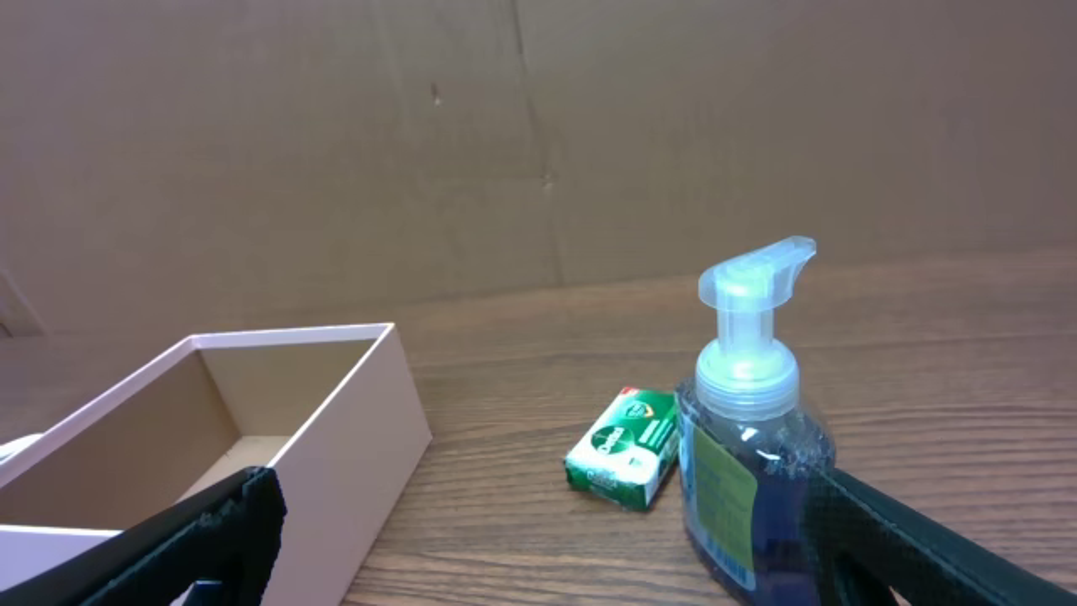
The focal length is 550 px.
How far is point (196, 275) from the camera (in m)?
0.73
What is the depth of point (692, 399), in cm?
25.1
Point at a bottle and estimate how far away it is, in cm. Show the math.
Position in the image: (758, 443)
Endpoints: (680, 427), (821, 420)
Span in pixels = √((821 - 680)² + (427 - 420)²) = 141 px
True span ≈ 6.0 cm
Depth = focal length · true span / span in pixels = 550 · 6.0 / 141 = 23.4 cm
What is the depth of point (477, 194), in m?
0.61
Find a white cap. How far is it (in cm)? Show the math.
Position in the image: (746, 367)
Endpoints: (740, 420), (759, 249)
Span in pixels = √((759 - 740)² + (420 - 249)²) = 172 px
True span ≈ 7.0 cm
Depth = focal length · true span / span in pixels = 550 · 7.0 / 172 = 22.4 cm
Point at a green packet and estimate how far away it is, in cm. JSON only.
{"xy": [623, 457], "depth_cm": 33.2}
